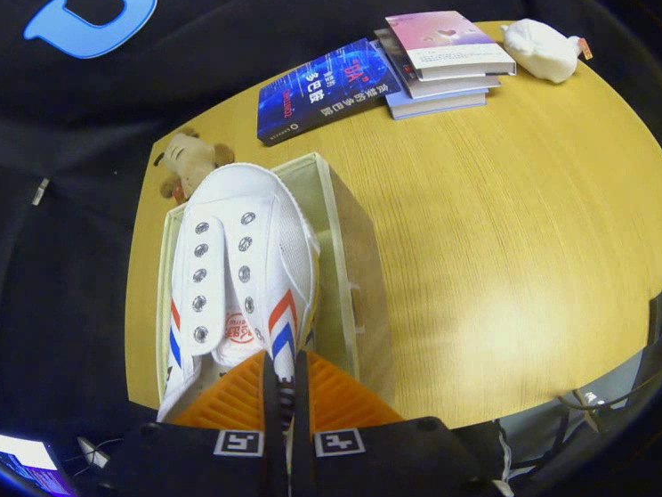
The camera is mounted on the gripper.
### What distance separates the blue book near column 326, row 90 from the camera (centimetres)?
42.5 cm

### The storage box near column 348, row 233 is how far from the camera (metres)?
0.227 m

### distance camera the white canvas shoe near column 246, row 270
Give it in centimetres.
14.2 cm

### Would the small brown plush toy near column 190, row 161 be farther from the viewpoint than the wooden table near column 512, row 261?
yep

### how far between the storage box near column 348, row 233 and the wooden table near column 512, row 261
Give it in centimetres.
22.3 cm

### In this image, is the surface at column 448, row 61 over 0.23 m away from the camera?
yep

